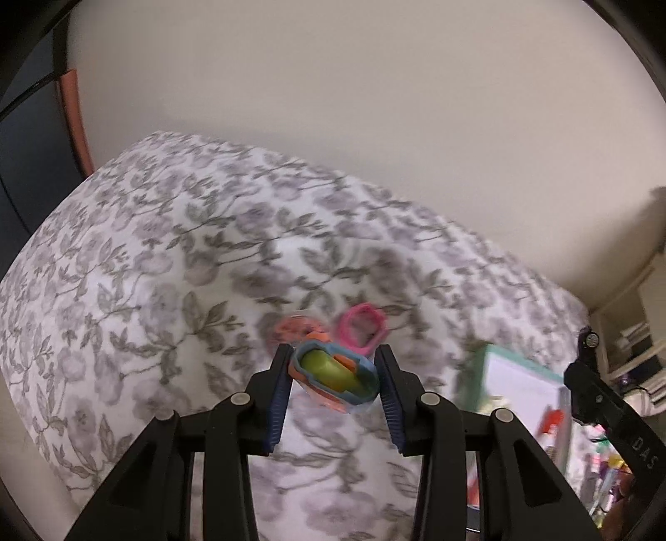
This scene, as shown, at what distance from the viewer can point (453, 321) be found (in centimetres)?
32.2

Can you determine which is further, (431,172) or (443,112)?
(431,172)

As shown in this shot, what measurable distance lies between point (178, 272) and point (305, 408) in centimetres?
23.2

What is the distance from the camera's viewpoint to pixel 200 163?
0.43 meters

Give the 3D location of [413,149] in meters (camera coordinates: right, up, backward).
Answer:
(0.147, 0.245, -0.394)

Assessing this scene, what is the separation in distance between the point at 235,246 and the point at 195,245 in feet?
0.20

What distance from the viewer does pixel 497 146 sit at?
0.33 m

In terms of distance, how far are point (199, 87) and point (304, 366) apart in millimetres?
675

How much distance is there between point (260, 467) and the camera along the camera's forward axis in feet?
0.64

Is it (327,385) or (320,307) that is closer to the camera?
(327,385)

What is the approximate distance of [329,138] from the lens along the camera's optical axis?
0.43 meters

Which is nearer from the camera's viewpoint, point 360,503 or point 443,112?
point 360,503

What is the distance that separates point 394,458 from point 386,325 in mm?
158

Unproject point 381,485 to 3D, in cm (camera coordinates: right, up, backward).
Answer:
(5.1, -20.3, -20.0)

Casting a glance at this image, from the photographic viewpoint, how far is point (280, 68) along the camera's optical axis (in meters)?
0.35

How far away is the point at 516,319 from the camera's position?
0.34 meters

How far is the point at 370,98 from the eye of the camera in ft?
1.16

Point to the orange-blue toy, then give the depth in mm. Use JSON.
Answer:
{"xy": [333, 374], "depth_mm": 95}

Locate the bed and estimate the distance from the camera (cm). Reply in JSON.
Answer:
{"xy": [124, 271], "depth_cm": 27.6}
